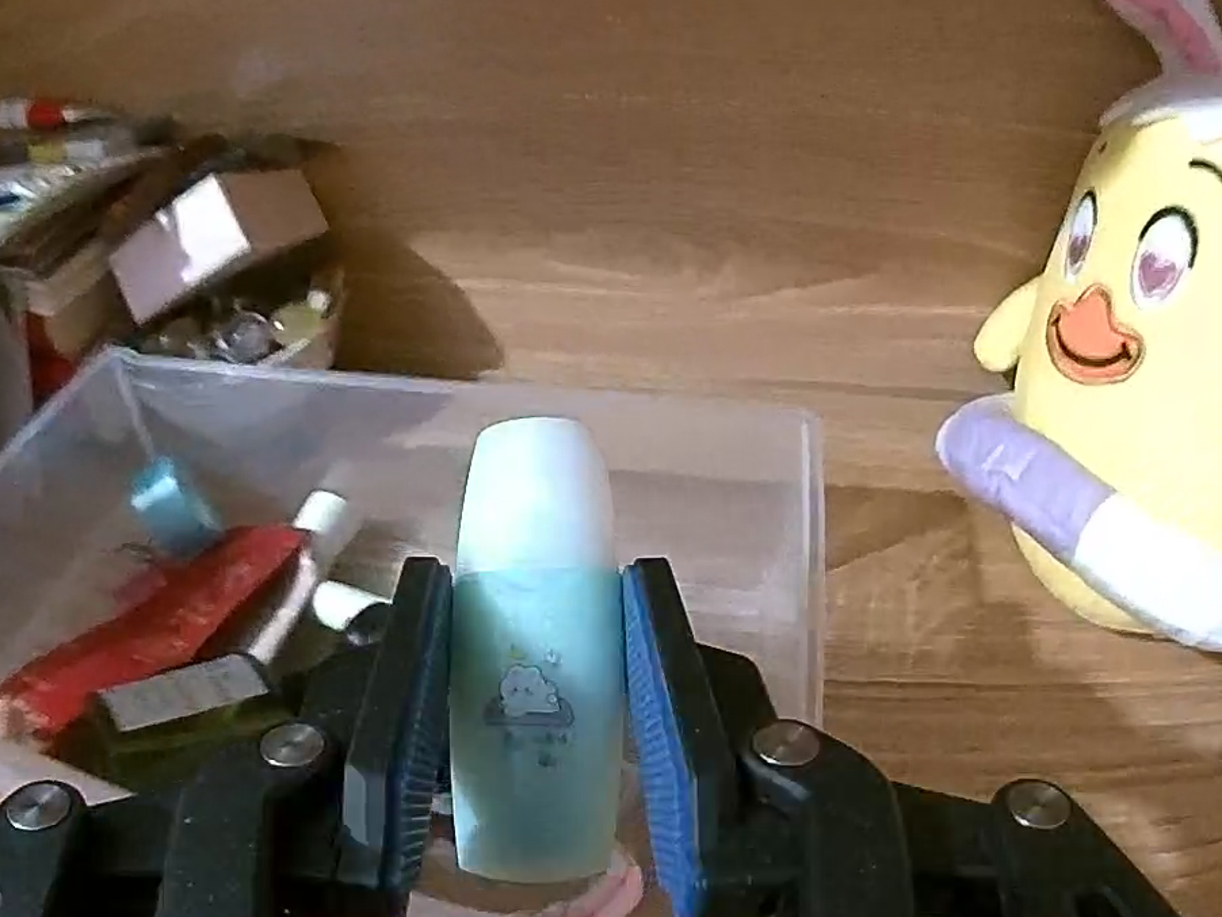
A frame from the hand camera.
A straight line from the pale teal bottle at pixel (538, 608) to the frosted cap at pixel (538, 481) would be 21 mm long.
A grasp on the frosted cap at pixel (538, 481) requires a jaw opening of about 23 mm.
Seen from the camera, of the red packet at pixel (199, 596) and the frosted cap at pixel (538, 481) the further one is the red packet.
